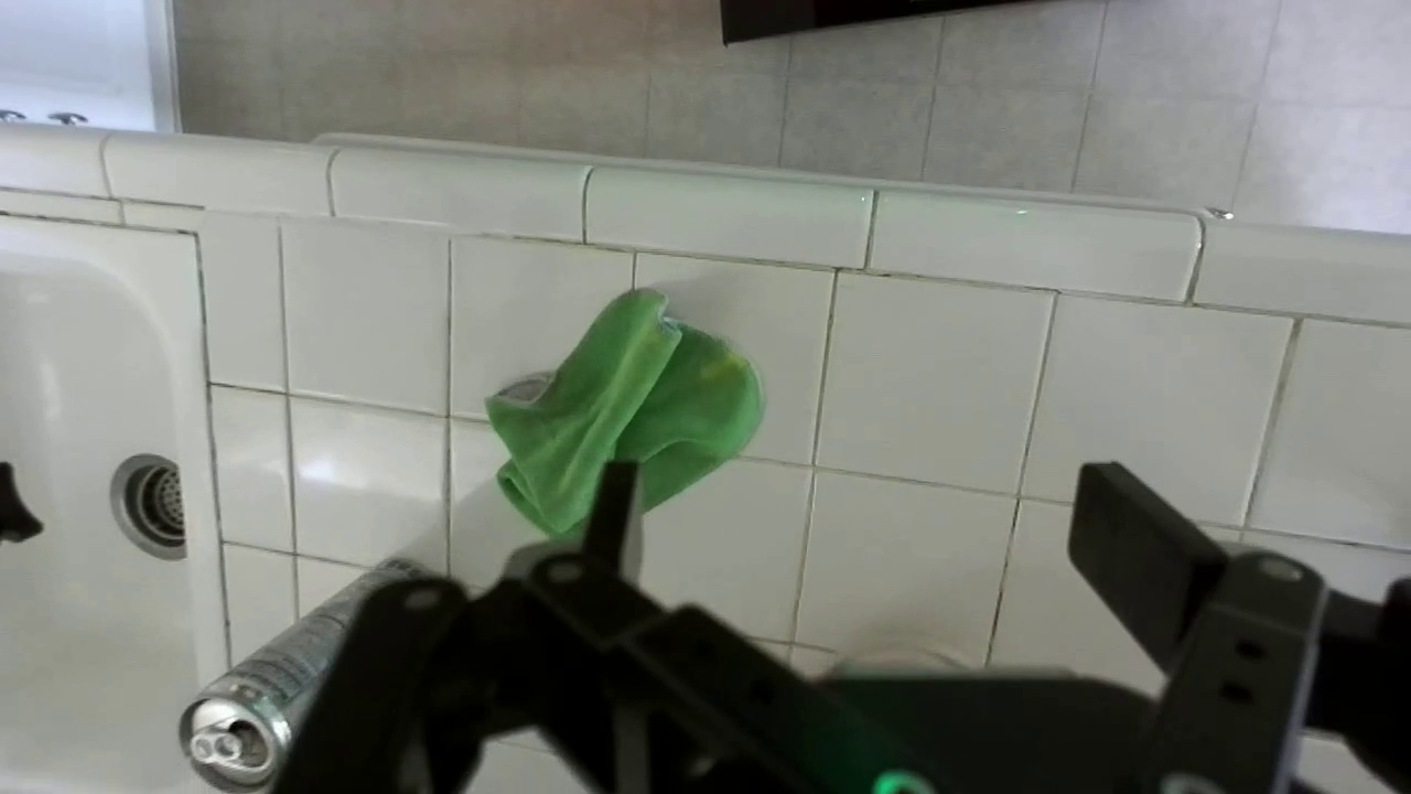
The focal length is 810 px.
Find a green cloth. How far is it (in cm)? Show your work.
Pixel: (648, 400)
Opposite edges: (570, 355), (677, 493)
Apparent size = sqrt((677 - 570)^2 + (493 - 355)^2) = 175 px
Physical size: about 10.1 cm
Distance = focal length * physical size / apparent size = 810 * 10.1 / 175 = 46.7 cm
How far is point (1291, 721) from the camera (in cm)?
8.0
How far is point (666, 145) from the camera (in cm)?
139.6
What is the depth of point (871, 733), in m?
0.076
